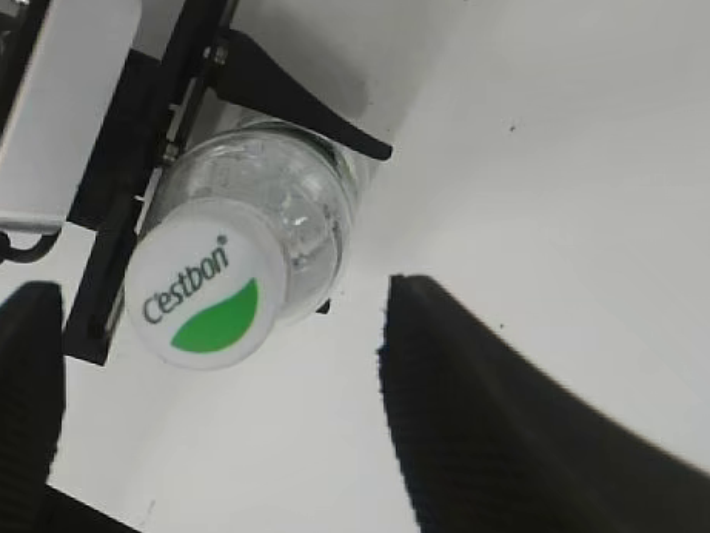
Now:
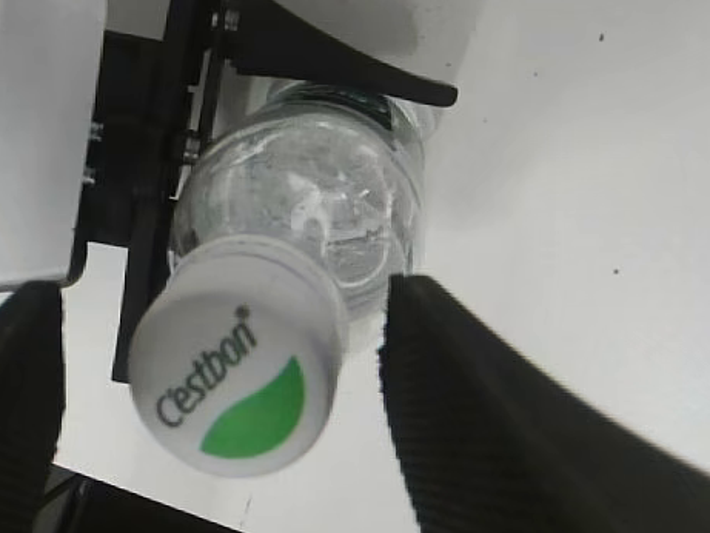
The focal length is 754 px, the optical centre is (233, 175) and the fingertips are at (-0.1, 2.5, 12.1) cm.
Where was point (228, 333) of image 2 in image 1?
[208, 254]
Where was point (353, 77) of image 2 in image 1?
[313, 122]
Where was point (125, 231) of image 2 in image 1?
[100, 214]
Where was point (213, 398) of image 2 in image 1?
[188, 303]
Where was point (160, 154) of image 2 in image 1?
[145, 152]
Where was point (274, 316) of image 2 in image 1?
[244, 246]
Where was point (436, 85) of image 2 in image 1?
[377, 142]
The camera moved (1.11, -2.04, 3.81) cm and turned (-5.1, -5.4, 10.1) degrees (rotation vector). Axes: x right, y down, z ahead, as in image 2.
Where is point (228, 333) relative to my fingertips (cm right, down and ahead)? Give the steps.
Same point in image 1: (208, 254)
Lens distortion: small
Without the rotation = (208, 254) rotated by (5.1, 5.4, -10.1) degrees = (287, 184)
Shift in y = 184 - 333 = -149 px
Pixels from centre = 184 - 175 = 9 px
Depth = (focal length * move down - pixels from centre * move ahead) / shift = (754 * (-2.04) - 9 * 3.81) / (-149) = (-1538.16 - 34.29) / (-149) = -1572.45 / (-149) = 10.6 cm
Right of the camera = (x - centre x) * depth / focal length = (228 - 233) * 10.6 / 754 = -0.1 cm
Down from the camera = (y - centre y) * depth / focal length = (333 - 175) * 10.6 / 754 = 2.2 cm
From the fingertips = (right, down, depth) - fingertips = (-0.1, 2.2, 10.6) - (-0.1, 2.5, 12.1) = (0.0, -0.3, -1.5) cm
Would the fingertips close on that exact spot? yes
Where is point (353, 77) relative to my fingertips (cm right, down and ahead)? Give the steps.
Same point in image 1: (313, 122)
Lens distortion: small
Without the rotation = (313, 122) rotated by (5.1, 5.4, -10.1) degrees = (370, 33)
Shift in y = 33 - 77 = -44 px
Pixels from centre = 33 - 175 = -142 px
Depth = (focal length * move down - pixels from centre * move ahead) / shift = (754 * (-2.04) - (-142) * 3.81) / (-44) = (-1538.16 - (-541.02)) / (-44) = -997.14 / (-44) = 22.7 cm
Right of the camera = (x - centre x) * depth / focal length = (353 - 233) * 22.7 / 754 = 3.6 cm
Down from the camera = (y - centre y) * depth / focal length = (77 - 175) * 22.7 / 754 = -3.0 cm
From the fingertips = (right, down, depth) - fingertips = (3.6, -3.0, 22.7) - (-0.1, 2.5, 12.1) = (3.7, -5.5, 10.6) cm
Would the fingertips close on that exact spot? no
